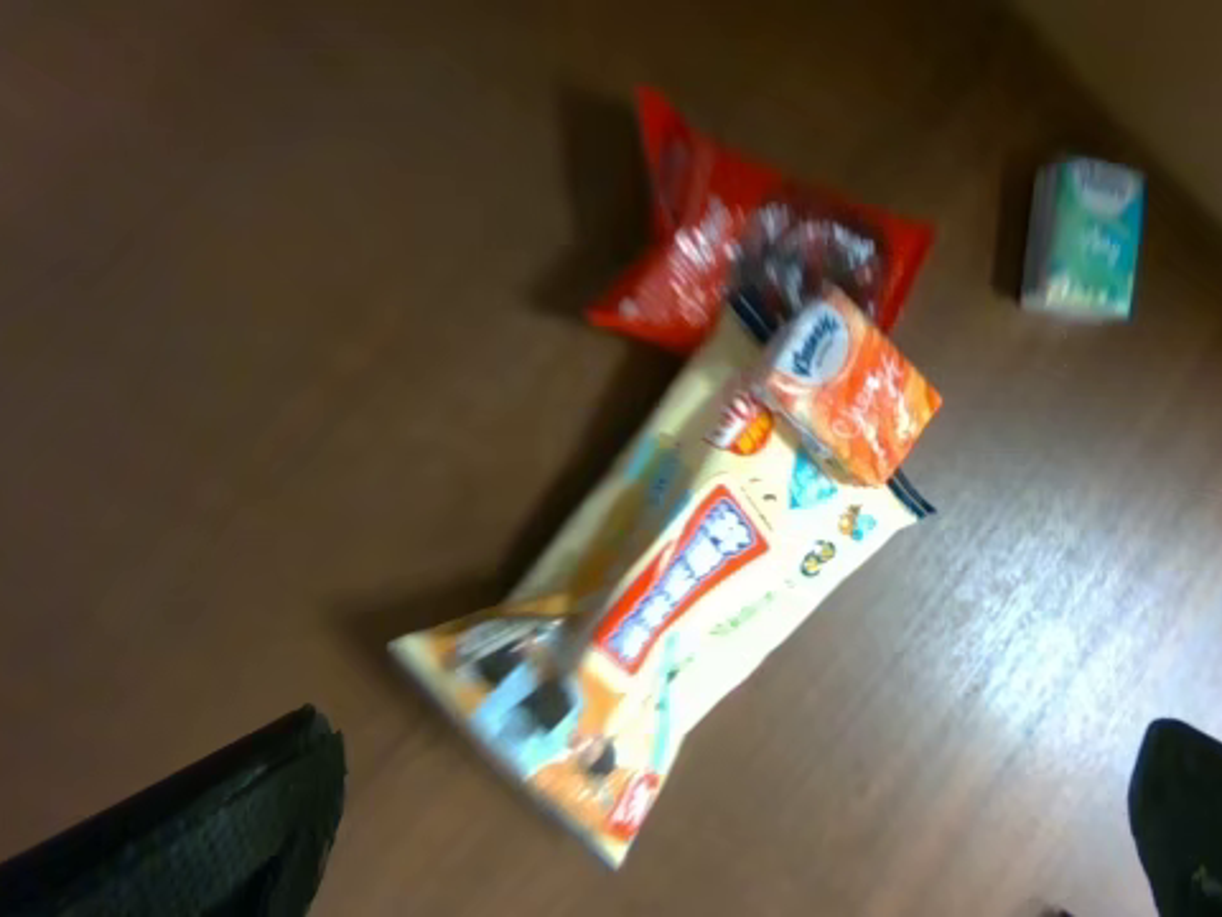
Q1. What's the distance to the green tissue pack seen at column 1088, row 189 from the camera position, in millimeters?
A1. About 422 millimeters.

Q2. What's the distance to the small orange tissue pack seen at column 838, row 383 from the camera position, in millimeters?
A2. About 345 millimeters.

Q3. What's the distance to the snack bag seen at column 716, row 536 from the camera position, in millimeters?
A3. About 351 millimeters.

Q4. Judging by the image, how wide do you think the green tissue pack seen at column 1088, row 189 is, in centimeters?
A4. 5.6 centimeters or so.

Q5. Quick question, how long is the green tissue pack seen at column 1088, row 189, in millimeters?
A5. My estimate is 81 millimeters.

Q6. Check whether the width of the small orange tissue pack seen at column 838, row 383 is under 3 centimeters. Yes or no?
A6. No

